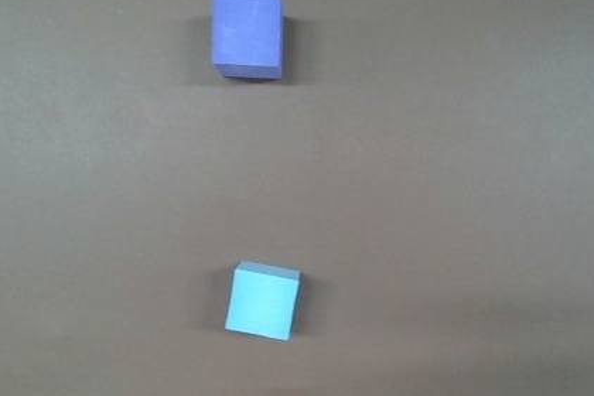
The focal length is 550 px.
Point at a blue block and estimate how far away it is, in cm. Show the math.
Position in the image: (246, 21)
Edges: (212, 36), (282, 36)
Span in pixels = 282 − 212 = 70 px
Physical span ≈ 6.1 cm
Distance = focal length × physical span / span in pixels = 550 × 6.1 / 70 = 47.9 cm
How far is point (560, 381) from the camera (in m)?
0.59
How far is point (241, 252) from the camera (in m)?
0.57
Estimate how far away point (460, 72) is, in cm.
54.0
